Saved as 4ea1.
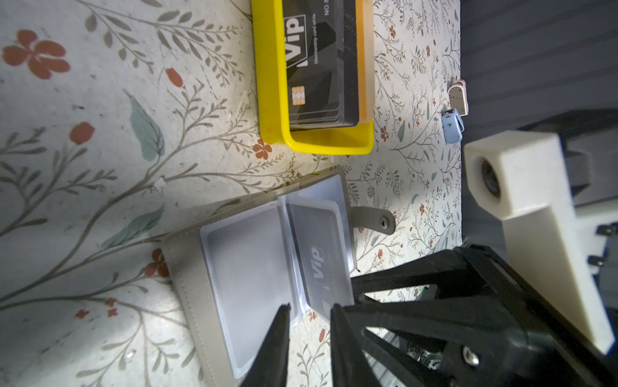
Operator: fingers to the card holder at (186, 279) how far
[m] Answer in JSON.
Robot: {"answer_m": 0.070}
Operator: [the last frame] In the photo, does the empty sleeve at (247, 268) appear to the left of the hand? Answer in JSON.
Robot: {"answer": true}
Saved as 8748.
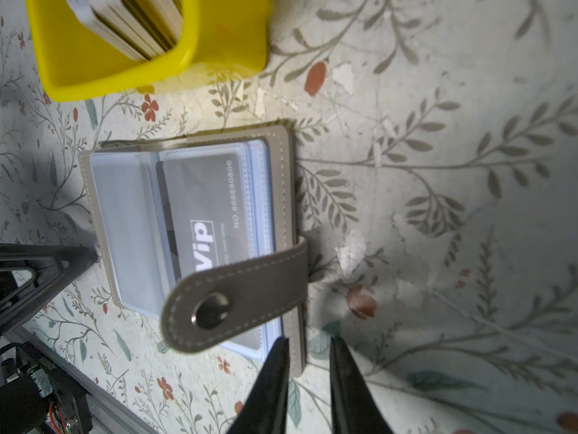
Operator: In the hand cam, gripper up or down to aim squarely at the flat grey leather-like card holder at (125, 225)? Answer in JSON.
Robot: {"answer": "up"}
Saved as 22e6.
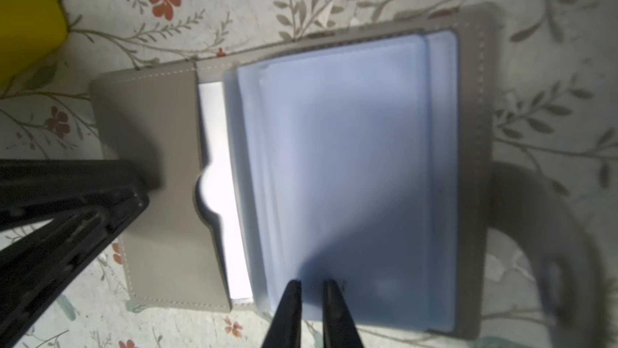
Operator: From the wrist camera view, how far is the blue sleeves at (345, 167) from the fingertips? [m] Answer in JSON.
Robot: {"answer_m": 0.048}
